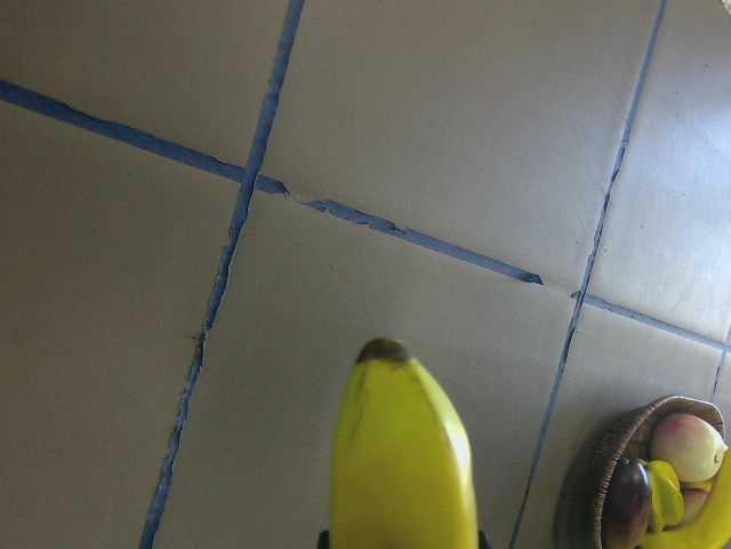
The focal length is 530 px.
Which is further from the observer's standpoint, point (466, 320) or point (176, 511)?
point (466, 320)

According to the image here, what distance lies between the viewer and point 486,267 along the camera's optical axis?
490mm

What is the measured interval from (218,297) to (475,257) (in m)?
0.237

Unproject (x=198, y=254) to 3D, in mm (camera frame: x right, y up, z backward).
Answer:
(-107, 15, -340)

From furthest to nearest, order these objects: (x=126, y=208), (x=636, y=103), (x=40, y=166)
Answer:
(x=636, y=103)
(x=126, y=208)
(x=40, y=166)

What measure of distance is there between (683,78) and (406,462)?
66.6 cm

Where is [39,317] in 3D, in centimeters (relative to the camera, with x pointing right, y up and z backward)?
(-18.3, -2.2, -29.6)

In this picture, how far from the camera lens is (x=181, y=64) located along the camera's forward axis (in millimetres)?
317

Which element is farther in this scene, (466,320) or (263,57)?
(466,320)

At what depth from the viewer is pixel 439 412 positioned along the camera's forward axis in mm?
171

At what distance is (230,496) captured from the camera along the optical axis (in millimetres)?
379

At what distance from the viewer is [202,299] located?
34.6 centimetres

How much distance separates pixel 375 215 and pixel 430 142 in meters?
0.078

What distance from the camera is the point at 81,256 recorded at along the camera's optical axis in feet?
0.995

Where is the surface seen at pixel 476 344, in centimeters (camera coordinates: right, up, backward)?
(10.4, -6.3, -49.9)

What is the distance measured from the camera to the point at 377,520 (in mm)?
150

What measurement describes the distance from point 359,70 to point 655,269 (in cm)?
47.5

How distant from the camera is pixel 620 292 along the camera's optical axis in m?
0.623

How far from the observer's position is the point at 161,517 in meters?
0.353

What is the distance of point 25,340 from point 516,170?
1.333 ft

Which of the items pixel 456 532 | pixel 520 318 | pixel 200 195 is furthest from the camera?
pixel 520 318

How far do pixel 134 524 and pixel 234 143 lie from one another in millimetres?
255
